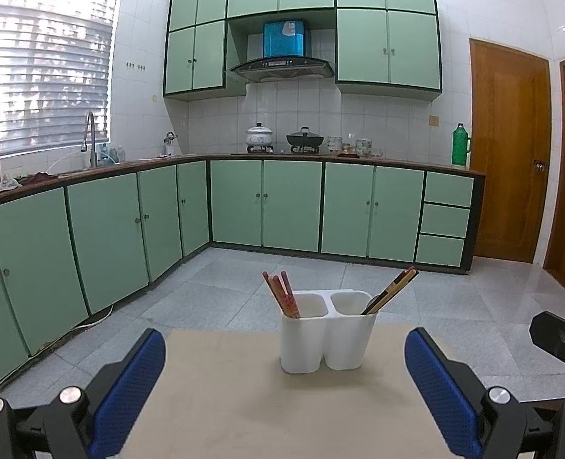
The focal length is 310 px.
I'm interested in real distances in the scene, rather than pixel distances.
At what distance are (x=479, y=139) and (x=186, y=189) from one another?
2.497 meters

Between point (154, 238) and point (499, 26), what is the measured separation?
345.2 centimetres

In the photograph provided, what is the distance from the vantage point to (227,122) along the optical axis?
289.3 cm

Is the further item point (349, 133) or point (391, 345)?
point (349, 133)

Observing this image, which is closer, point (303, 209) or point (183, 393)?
point (183, 393)

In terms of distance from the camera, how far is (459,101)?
7.289ft

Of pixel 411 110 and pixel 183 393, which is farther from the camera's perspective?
pixel 411 110

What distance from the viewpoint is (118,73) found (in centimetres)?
194.2

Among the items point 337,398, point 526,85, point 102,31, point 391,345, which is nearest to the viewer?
point 337,398

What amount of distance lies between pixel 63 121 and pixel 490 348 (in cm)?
283.2

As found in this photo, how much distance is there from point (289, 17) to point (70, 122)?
188.1cm

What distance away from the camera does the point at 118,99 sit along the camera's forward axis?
2016 mm

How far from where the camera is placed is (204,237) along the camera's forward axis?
251.3 centimetres

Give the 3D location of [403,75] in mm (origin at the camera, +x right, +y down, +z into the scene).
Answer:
(873, -1137, 1932)

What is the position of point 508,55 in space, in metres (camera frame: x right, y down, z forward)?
(2.053, -1.651, 1.924)

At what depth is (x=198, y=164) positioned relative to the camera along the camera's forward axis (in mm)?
2322

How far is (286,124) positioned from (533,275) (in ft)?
8.658

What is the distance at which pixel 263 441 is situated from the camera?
33.6 cm

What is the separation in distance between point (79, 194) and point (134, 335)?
2.439 feet

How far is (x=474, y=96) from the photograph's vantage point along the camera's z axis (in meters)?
2.160

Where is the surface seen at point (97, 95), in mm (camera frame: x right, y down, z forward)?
(-1342, -997, 1801)

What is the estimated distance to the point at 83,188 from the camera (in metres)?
1.272

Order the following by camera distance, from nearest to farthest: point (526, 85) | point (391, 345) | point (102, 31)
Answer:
point (391, 345)
point (102, 31)
point (526, 85)
